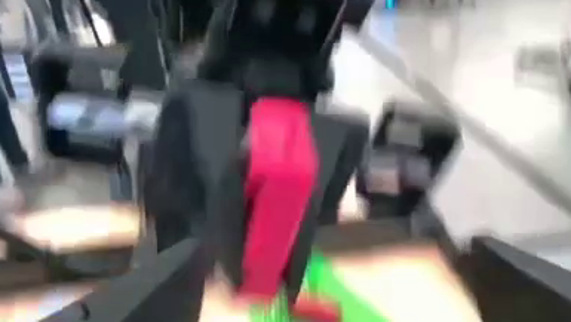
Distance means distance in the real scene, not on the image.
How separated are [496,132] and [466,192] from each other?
2.681ft

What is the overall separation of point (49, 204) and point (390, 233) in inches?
86.64

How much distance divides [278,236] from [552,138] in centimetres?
321.2

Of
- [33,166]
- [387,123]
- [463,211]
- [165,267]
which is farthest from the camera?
[33,166]

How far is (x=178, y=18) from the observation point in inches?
12.04

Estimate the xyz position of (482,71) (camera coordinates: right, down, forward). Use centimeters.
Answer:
(169.5, -76.3, 411.4)

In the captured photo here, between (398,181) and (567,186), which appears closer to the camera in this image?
(398,181)

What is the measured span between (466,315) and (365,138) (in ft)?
1.449

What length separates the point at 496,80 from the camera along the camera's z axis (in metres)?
3.864

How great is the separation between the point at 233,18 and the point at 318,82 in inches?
1.91

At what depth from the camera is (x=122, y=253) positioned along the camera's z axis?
68.0cm

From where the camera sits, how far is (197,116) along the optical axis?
0.626ft

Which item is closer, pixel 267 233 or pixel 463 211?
pixel 267 233

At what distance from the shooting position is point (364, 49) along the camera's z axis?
4742 mm

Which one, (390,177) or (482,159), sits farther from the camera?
(482,159)

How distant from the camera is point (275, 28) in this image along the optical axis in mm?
209

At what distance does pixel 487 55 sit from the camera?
14.701 ft

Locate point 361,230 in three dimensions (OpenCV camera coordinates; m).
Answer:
(0.111, 0.103, 0.703)

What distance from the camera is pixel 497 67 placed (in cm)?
416.6

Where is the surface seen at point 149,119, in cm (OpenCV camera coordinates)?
(-6.0, -1.8, 21.5)

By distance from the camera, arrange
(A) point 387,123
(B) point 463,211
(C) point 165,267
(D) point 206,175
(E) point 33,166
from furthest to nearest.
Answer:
(E) point 33,166
(B) point 463,211
(A) point 387,123
(D) point 206,175
(C) point 165,267

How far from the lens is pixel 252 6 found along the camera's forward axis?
20.1cm

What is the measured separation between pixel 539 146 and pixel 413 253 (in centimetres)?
253.8
